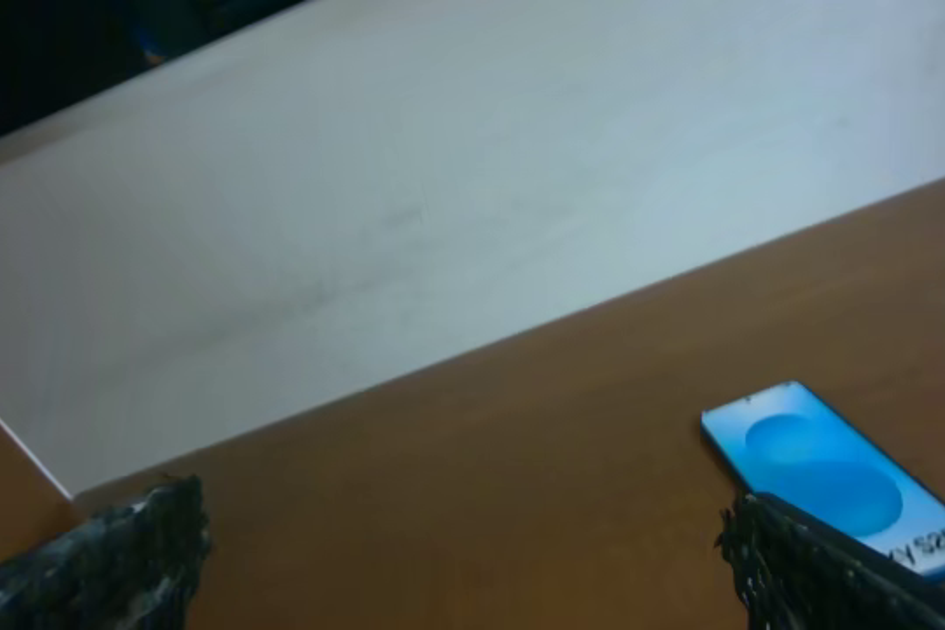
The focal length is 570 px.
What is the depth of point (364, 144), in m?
0.56
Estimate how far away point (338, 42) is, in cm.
53.0
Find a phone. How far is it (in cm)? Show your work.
Position in the image: (800, 455)
Edges: (734, 403), (943, 579)
Size in pixels = √((943 - 734)² + (579 - 403)²) = 273 px
Actual size ≈ 15.6 cm
Distance = focal length × actual size / size in pixels = 570 × 15.6 / 273 = 32.6 cm
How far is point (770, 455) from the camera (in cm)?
35.3
